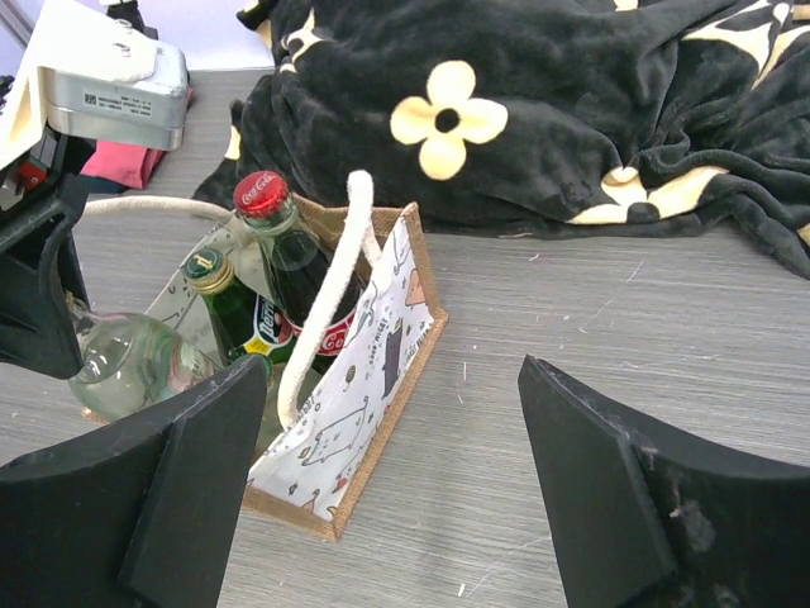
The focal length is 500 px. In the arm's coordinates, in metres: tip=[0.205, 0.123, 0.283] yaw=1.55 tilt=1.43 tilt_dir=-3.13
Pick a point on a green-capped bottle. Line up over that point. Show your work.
Green-capped bottle: pixel (251, 326)
Spot straight below the gripper: (462, 519)
Gap right in the image ≈ -0.127 m
Gap up in the image ≈ 0.106 m
Image right, in the arm's axes = (cos(yaw), sin(yaw)) = (cos(1.55), sin(1.55)) = (0.021, 1.000)
Image up, in the arm's axes = (-sin(yaw), cos(yaw)) = (-1.000, 0.021)
Move = gap right × image right + gap up × image up = -0.127 × (0.021, 1.000) + 0.106 × (-1.000, 0.021) = (-0.109, -0.125) m
New position = tip + move = (0.205, 0.123) + (-0.109, -0.125) = (0.096, -0.002) m
Distance to move = √((-0.109)² + (-0.125)²) = 0.166 m
Already lined up (within 0.02 m)? 0.166 ≥ 0.02, so no
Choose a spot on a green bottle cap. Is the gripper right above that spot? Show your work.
Green bottle cap: pixel (206, 269)
Spot straight below the gripper: (462, 519)
Gap right in the image ≈ -0.134 m
Gap up in the image ≈ 0.118 m
Image right, in the arm's axes = (cos(yaw), sin(yaw)) = (cos(1.55), sin(1.55)) = (0.021, 1.000)
Image up, in the arm's axes = (-sin(yaw), cos(yaw)) = (-1.000, 0.021)
Move = gap right × image right + gap up × image up = -0.134 × (0.021, 1.000) + 0.118 × (-1.000, 0.021) = (-0.121, -0.132) m
New position = tip + move = (0.205, 0.123) + (-0.121, -0.132) = (0.084, -0.009) m
Distance to move = √((-0.121)² + (-0.132)²) = 0.179 m
Lined up (within 0.02 m)? 0.179 ≥ 0.02, so no
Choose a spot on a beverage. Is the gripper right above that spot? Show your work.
Beverage: pixel (296, 259)
Spot straight below the gripper: (462, 519)
Gap right in the image ≈ -0.071 m
Gap up in the image ≈ 0.109 m
Image right, in the arm's axes = (cos(yaw), sin(yaw)) = (cos(1.55), sin(1.55)) = (0.021, 1.000)
Image up, in the arm's axes = (-sin(yaw), cos(yaw)) = (-1.000, 0.021)
Move = gap right × image right + gap up × image up = -0.071 × (0.021, 1.000) + 0.109 × (-1.000, 0.021) = (-0.110, -0.069) m
New position = tip + move = (0.205, 0.123) + (-0.110, -0.069) = (0.095, 0.054) m
Distance to move = √((-0.110)² + (-0.069)²) = 0.130 m
Lined up (within 0.02 m)? 0.130 ≥ 0.02, so no
